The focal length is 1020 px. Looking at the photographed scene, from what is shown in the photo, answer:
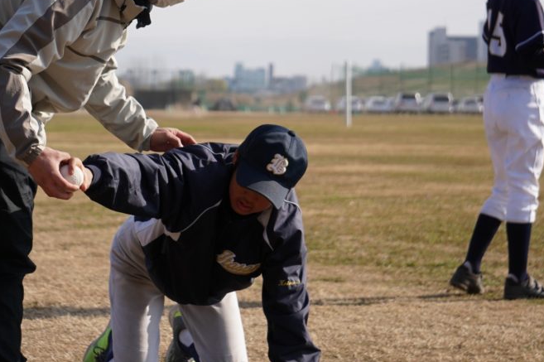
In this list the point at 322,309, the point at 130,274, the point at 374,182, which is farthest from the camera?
the point at 374,182

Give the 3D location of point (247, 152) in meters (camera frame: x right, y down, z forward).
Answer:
(-0.08, -0.10, 3.42)

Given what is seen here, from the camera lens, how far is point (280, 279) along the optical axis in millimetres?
3588

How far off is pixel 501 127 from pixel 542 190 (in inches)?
298

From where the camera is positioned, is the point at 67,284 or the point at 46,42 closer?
the point at 46,42

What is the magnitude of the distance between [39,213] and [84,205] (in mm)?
983

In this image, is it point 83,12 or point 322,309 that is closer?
point 83,12

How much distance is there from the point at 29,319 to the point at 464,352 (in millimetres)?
2331

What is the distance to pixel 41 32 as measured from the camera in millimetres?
3232

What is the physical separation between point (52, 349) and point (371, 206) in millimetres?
6967

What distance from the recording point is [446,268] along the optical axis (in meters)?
7.42

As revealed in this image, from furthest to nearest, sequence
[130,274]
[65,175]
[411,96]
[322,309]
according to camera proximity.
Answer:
[411,96] → [322,309] → [130,274] → [65,175]

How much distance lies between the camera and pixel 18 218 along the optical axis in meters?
3.56

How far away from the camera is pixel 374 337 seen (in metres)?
5.28

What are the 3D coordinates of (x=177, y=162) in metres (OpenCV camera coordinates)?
(-0.33, -0.06, 3.50)

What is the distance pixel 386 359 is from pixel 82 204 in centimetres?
747

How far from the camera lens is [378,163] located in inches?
762

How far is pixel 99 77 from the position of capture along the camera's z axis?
13.2 feet

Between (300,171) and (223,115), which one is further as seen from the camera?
(223,115)

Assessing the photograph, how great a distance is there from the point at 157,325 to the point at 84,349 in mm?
929

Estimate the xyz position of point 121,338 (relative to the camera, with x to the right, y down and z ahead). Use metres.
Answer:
(-0.61, 0.64, 4.15)

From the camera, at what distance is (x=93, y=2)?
3348mm

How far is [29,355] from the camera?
488cm
